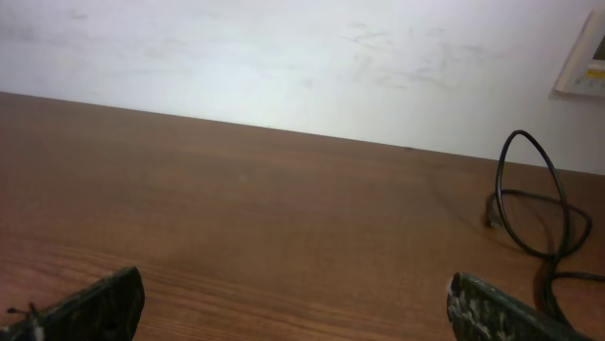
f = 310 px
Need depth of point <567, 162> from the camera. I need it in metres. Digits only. 0.599
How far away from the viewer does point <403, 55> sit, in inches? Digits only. 21.5
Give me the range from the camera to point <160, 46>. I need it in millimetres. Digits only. 595
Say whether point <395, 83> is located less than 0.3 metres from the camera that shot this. No
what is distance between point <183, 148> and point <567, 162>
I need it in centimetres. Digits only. 71.3
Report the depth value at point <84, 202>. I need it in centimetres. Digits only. 38.6
